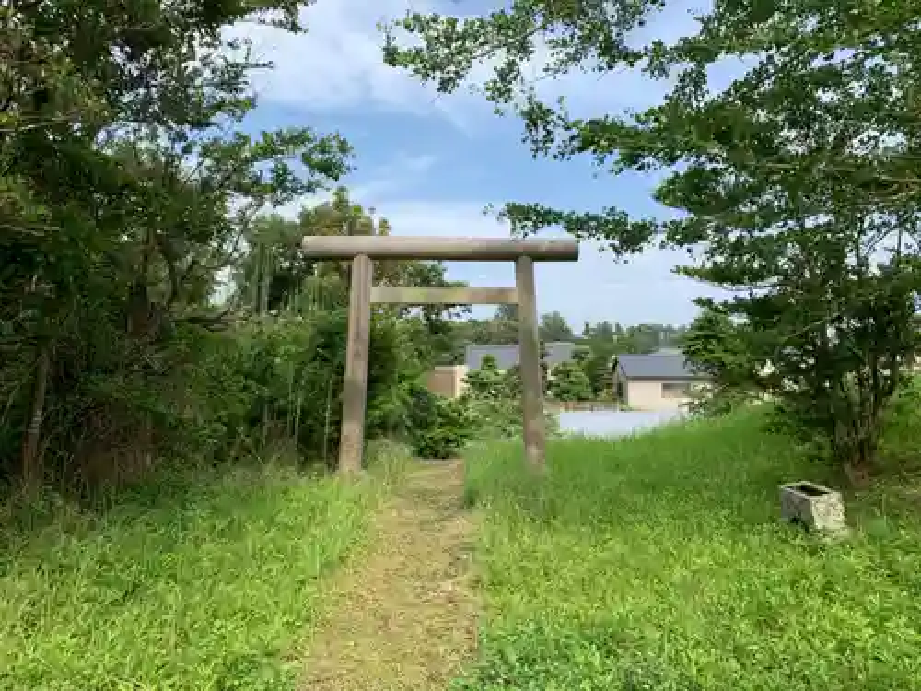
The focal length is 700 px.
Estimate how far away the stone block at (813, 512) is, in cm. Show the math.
Endpoints: (778, 497), (846, 517)
Physical size ≈ 37.7 cm
Size in the image = sqrt((846 - 778)^2 + (517 - 497)^2) = 71 px
Distance from the camera = focal length * physical size / size in the image = 700 * 37.7 / 71 = 371.7 cm
